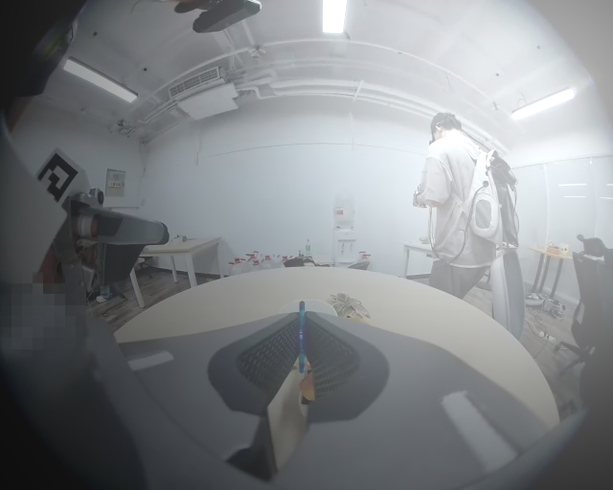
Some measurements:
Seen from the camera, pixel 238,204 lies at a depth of two hundred four centimetres.
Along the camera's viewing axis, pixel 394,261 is two hundred twelve centimetres out.
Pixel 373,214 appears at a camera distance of two hundred one centimetres.
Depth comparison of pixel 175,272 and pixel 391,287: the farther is pixel 175,272.
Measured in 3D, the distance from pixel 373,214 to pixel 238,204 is two hundred one centimetres.
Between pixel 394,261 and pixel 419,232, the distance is sixty-six centimetres.
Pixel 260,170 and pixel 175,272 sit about two hundred twenty centimetres from each other.
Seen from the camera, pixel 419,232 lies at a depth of two hundred three centimetres.
